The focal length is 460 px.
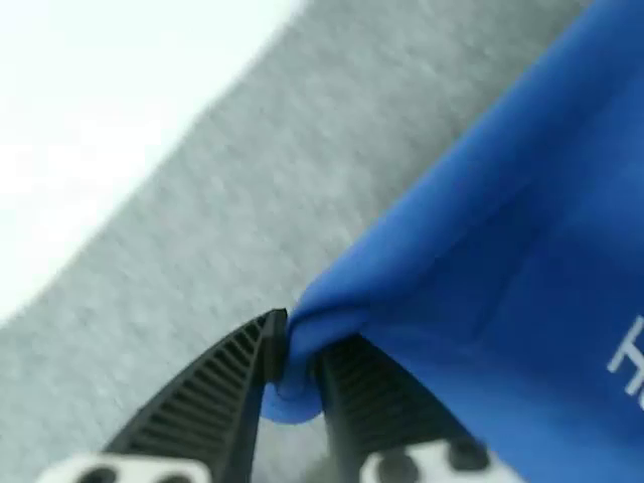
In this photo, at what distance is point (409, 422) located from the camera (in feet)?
0.283

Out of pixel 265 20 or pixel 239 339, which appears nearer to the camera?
pixel 239 339

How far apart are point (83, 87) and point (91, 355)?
0.161 m

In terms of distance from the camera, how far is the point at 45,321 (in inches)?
10.77

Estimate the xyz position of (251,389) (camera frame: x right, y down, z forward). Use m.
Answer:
(-0.013, 0.033, 0.100)

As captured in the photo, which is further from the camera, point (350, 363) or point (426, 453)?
point (350, 363)

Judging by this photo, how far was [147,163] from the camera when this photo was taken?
0.843 feet

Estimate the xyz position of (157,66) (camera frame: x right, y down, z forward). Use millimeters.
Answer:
(-88, -97, 262)

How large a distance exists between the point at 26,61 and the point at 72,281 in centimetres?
14.3

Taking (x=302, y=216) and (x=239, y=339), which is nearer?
(x=239, y=339)

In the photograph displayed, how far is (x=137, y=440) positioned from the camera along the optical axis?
8.1 cm

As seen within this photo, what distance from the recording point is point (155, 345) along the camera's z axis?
0.248 metres

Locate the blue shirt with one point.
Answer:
(502, 252)

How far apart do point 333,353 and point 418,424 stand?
34mm

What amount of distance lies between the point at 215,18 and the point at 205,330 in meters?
0.169

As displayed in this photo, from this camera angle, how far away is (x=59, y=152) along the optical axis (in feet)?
0.933

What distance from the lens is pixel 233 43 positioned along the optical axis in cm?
24.5

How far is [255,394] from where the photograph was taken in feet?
0.338
